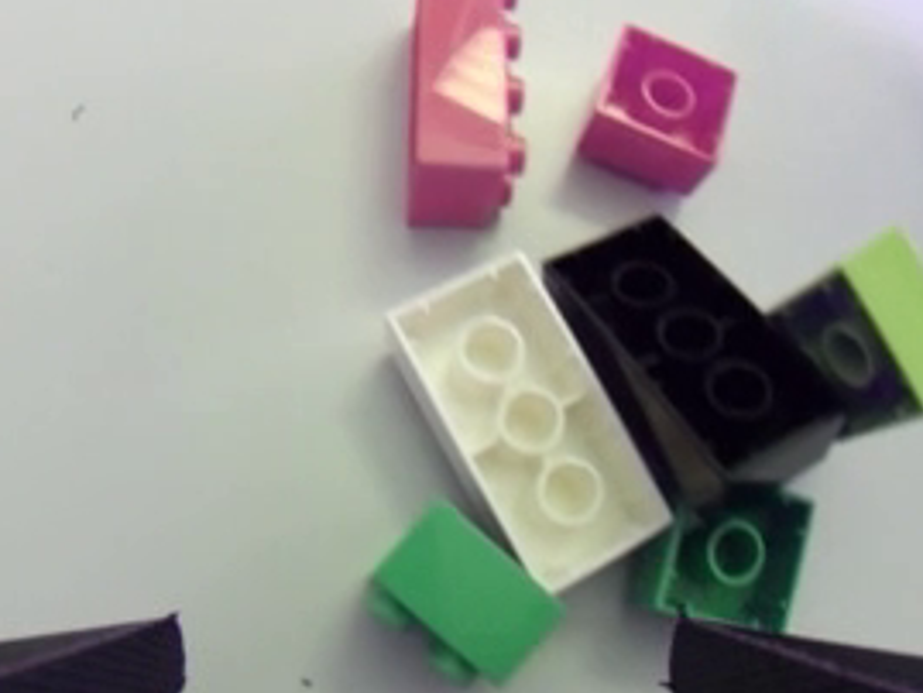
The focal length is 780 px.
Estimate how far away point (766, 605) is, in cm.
15.1
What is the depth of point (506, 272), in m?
0.154
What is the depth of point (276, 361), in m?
0.172
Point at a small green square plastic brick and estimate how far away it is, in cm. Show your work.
Pixel: (451, 591)
Opposite edges: (399, 545), (523, 659)
Apparent size = √((523 − 399)² + (659 − 545)²) = 168 px
Actual size ≈ 3.0 cm
Depth = focal length × actual size / apparent size = 780 × 3.0 / 168 = 13.9 cm
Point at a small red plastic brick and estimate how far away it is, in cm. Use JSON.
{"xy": [650, 138], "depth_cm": 16.5}
